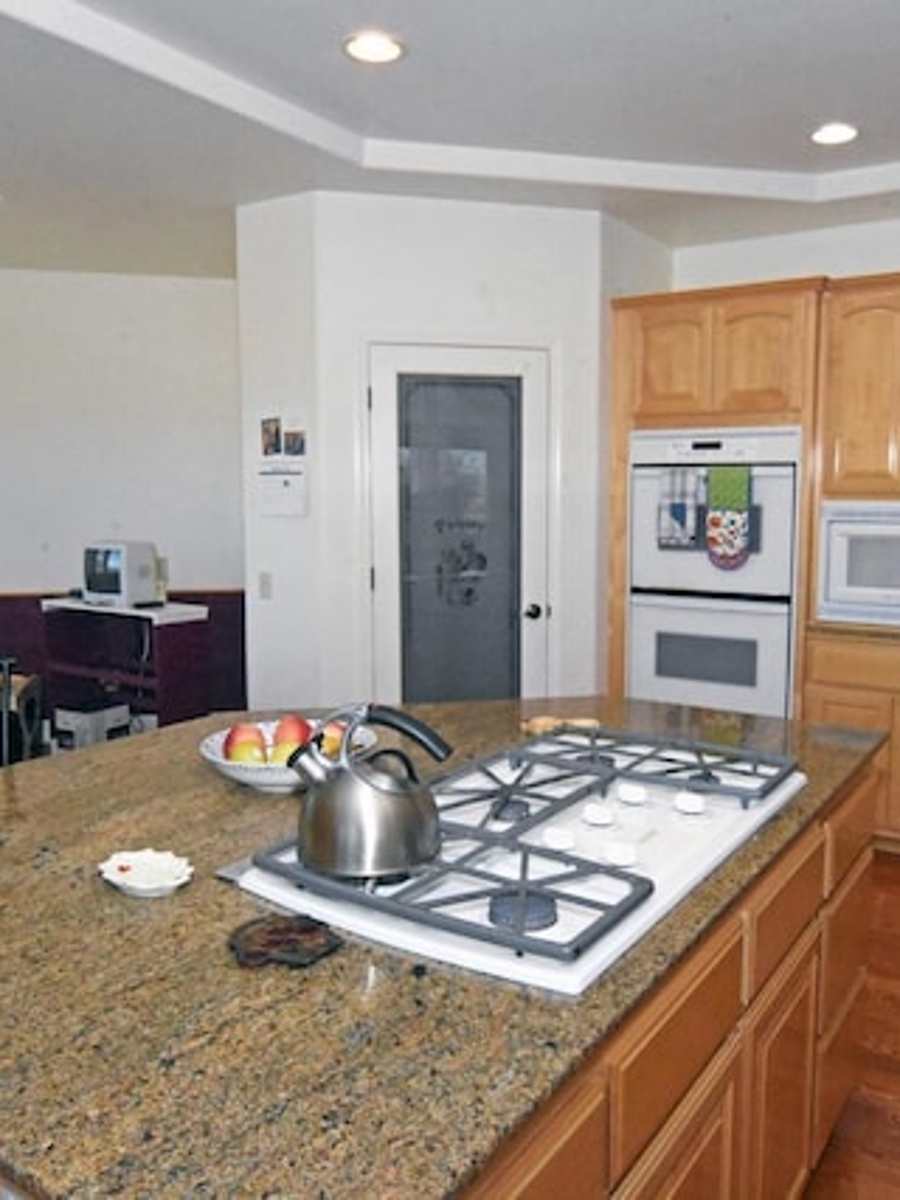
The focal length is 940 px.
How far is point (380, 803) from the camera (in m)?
1.21
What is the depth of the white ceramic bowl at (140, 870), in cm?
127.3
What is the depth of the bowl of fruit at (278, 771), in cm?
169.9
